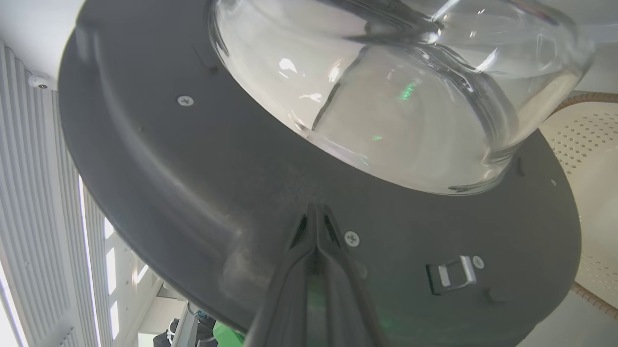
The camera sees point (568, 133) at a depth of 18.6 in.
